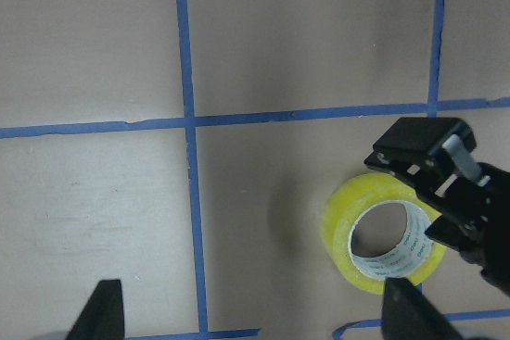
Robot, is the tape @ column 415, row 257 under 15 centimeters from your finger tips? Write 1 for yes and 0 for no. -> 0
